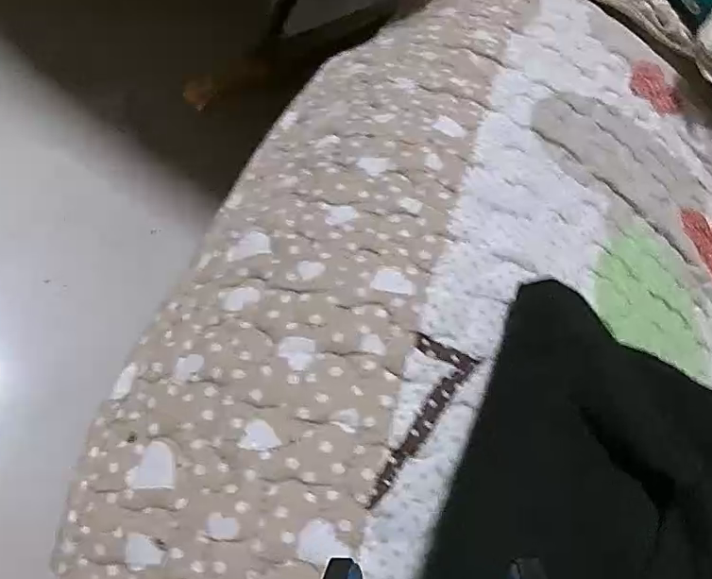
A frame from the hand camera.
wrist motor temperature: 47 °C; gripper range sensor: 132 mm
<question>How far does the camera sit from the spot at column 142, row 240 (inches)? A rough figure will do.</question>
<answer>21</answer>
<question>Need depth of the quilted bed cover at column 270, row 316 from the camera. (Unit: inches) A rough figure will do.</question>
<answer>8</answer>
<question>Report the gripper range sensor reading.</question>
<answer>132 mm</answer>
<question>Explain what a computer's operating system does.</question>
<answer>It manages the computer's hardware and lets other programs run on it.</answer>
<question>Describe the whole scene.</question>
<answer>A quilted cover with a beige border of white hearts and dots is spread over a raised surface, with a white area and green, red and grey-beige shapes further in. A piece of black fabric lies on it at the lower right. A pale, shiny floor is visible on the left, with a dark shadowed area at the top.</answer>
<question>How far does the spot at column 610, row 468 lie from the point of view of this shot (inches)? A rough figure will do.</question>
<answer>7</answer>
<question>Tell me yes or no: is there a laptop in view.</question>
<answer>No, none is visible.</answer>
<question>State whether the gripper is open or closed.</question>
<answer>The gripper looks open, with its two dark tips set apart at the bottom edge.</answer>
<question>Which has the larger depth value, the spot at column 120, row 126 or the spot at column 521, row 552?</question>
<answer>spot at column 120, row 126</answer>
